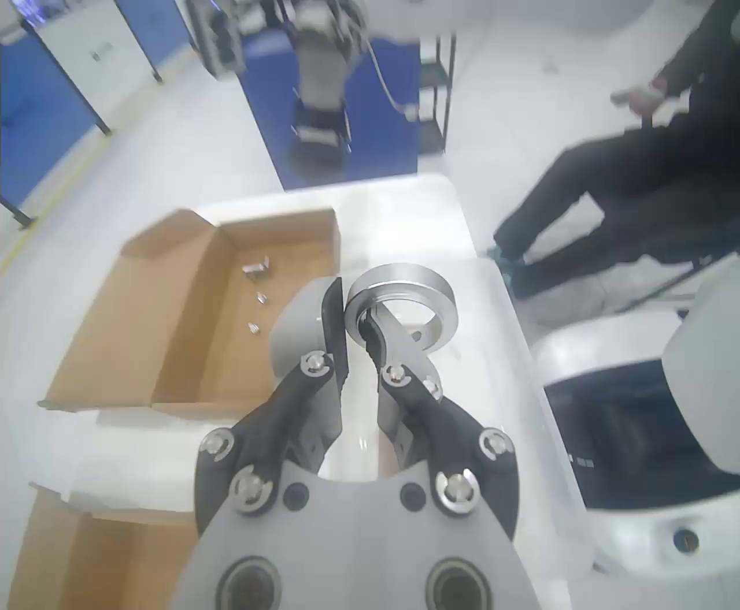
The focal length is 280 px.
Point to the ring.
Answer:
[404, 289]

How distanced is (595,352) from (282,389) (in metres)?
0.871

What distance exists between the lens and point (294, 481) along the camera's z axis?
6.2cm

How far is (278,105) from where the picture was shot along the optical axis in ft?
3.251

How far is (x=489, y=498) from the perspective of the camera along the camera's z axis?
62mm

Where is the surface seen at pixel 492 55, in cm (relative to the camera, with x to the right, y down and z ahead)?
(139.2, -258.1, 268.7)

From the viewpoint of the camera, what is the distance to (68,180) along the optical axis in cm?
241.7

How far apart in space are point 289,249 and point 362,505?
498 mm

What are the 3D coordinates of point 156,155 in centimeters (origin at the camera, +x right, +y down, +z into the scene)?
(-182.5, -134.9, 238.7)

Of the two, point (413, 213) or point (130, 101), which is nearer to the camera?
point (413, 213)

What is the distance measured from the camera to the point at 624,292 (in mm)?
1123

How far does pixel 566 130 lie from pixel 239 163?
7.698 ft

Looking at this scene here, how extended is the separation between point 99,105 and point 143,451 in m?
4.135

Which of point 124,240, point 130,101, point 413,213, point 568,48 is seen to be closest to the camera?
point 413,213

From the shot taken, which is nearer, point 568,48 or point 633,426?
point 633,426

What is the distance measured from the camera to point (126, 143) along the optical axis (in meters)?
2.687

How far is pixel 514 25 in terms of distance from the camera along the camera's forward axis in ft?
10.215

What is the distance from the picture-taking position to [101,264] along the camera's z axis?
1709 mm
